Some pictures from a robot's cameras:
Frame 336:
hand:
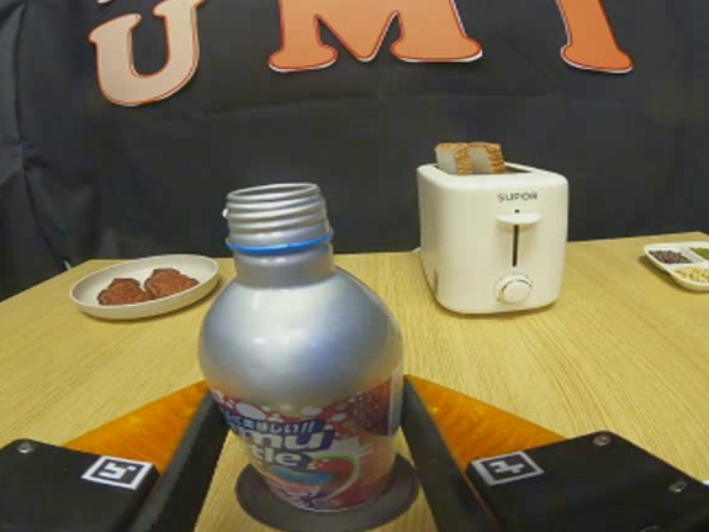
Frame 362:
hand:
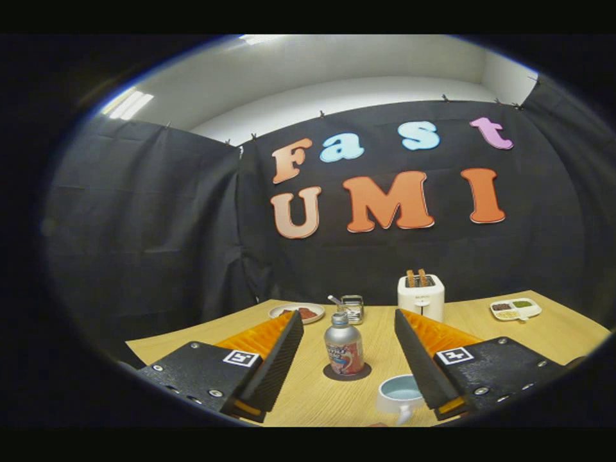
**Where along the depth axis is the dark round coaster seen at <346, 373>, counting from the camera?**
Approximately 12.6 inches.

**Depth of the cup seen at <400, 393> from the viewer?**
Approximately 8.5 inches.

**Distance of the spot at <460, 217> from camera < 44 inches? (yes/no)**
Yes.

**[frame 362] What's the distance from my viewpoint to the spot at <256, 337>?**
Approximately 4.0 inches.

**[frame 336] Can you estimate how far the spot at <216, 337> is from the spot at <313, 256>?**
Approximately 1.6 inches.

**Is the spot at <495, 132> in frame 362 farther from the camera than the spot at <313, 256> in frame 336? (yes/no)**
Yes.

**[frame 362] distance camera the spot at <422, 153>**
Approximately 28.6 inches.

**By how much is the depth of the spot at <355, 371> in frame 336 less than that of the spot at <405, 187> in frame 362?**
25.6 inches.

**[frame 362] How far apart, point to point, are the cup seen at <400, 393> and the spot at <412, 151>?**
Approximately 36.3 inches.

